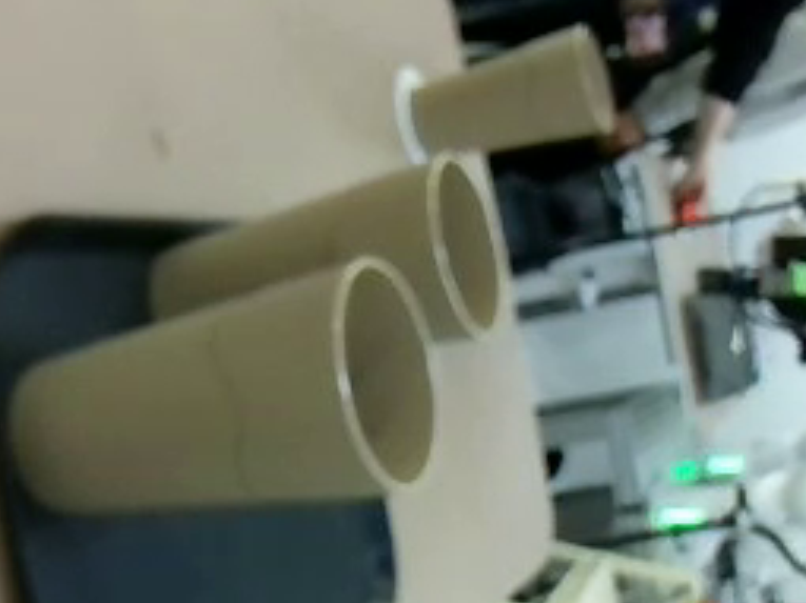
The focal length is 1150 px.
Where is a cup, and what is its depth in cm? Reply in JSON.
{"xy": [282, 396], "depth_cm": 38.9}
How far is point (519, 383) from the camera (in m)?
1.090
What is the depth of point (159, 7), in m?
0.613
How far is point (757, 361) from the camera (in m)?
2.211
